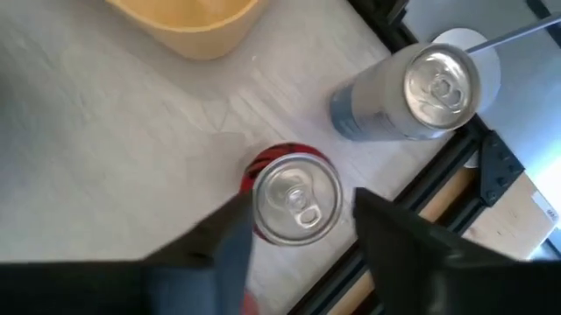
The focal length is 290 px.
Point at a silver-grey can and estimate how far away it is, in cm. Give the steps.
Location: (421, 92)
Endpoints: (404, 48), (406, 138)
Span in the image = √((406 − 404)² + (138 − 48)²) = 90 px
True span ≈ 5.9 cm
Depth = focal length × true span / span in the image = 290 × 5.9 / 90 = 19.0 cm
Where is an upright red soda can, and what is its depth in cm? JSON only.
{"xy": [296, 196], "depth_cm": 14.5}
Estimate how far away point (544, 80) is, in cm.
136.5
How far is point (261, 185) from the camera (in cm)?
14.2
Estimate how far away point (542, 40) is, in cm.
135.5
